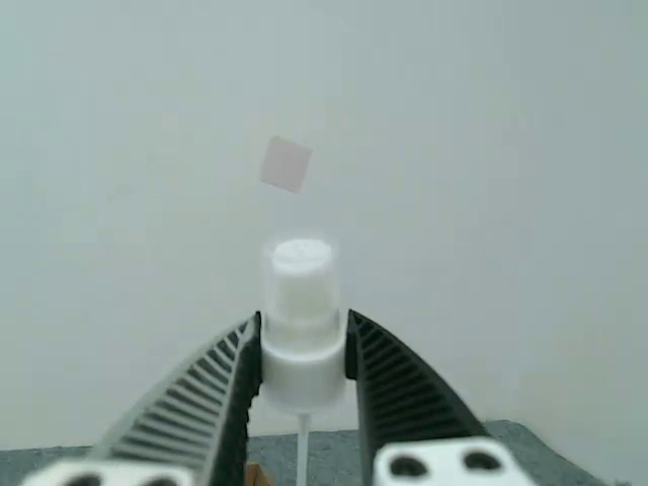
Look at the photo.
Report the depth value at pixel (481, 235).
723 mm
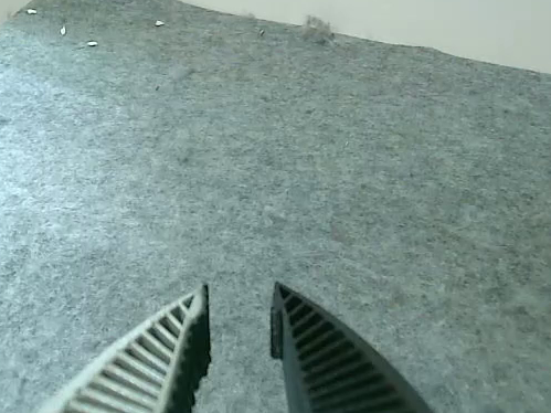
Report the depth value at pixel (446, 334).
261 mm
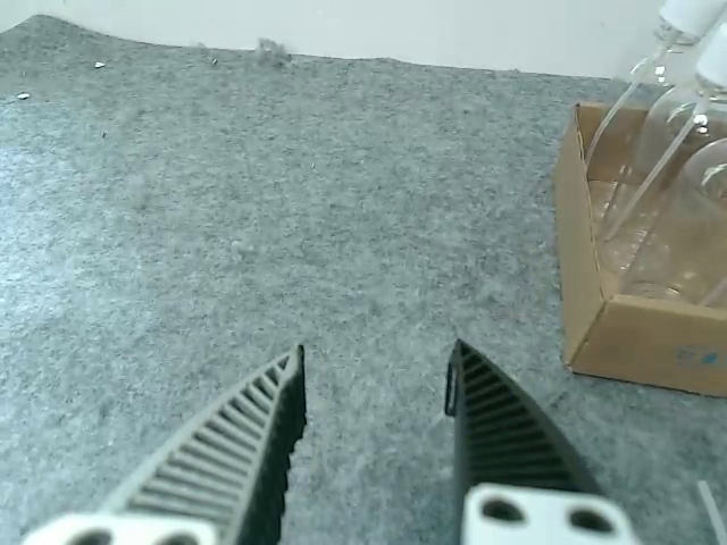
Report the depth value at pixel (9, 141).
421 mm
